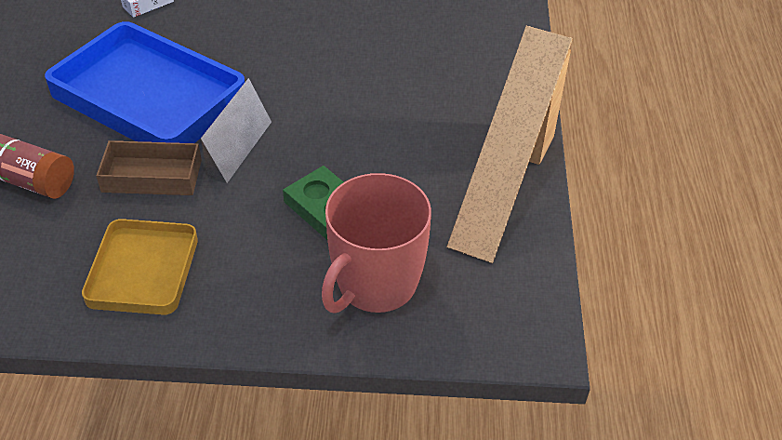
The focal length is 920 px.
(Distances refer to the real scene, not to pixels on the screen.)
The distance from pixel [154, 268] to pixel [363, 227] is 21.3cm.
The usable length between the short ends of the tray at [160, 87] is 19.1cm.
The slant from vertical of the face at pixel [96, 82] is 90 degrees.
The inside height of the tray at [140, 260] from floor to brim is 1.2cm.
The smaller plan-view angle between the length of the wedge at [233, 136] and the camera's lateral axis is 69 degrees.
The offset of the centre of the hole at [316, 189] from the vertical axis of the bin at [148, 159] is 18.8cm.
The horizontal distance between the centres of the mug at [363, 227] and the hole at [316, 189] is 12.6cm.
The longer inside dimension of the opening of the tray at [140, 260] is 10.3cm.
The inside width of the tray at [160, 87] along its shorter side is 12.4cm.
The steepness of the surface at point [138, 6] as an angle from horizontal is 90 degrees.
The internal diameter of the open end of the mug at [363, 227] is 9.3cm.
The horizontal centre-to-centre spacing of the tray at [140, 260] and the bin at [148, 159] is 13.4cm.
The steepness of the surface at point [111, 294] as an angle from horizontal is 0 degrees.
